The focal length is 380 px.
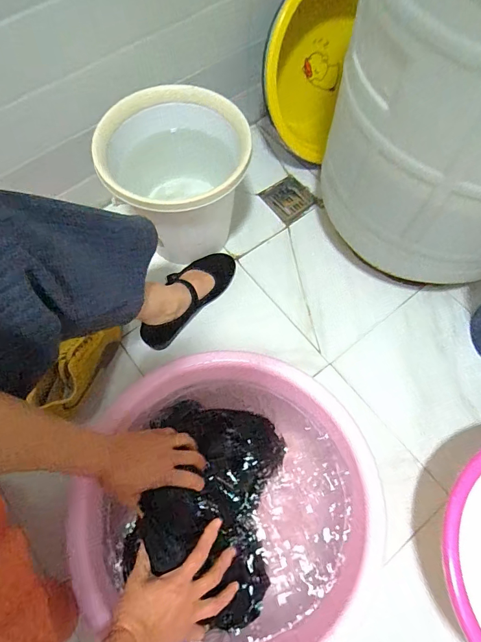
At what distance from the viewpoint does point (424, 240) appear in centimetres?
59.0

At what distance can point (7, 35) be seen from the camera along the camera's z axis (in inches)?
20.30

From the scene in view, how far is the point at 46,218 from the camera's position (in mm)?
400

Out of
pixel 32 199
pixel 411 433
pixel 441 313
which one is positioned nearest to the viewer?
pixel 32 199

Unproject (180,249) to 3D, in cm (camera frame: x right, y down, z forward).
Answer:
(-12.2, -14.5, 77.2)

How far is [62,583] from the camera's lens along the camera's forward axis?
0.606 metres

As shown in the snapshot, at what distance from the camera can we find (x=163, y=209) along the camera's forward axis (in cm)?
57.5

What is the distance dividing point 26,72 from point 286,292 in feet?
1.868

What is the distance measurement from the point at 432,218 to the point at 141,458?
525 mm

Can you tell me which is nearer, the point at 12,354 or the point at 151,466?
the point at 12,354

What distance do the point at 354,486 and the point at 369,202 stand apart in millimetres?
457

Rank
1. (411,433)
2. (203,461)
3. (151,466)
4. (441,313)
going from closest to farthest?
(151,466) < (203,461) < (411,433) < (441,313)

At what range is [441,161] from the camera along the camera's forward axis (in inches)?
19.04

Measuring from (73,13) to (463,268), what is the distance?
72.6 centimetres

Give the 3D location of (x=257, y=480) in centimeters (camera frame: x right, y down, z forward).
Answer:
(2.5, 23.9, 57.2)

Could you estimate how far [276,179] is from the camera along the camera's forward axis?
2.991ft

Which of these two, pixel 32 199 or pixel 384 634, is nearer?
pixel 32 199

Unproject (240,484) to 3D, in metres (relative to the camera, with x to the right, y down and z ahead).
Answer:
(0.000, 0.245, 0.572)

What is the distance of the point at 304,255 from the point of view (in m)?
0.842

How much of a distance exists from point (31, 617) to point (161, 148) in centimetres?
75.7

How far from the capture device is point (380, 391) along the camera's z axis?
0.722 meters

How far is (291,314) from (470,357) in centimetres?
35.4

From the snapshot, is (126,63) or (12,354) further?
(126,63)
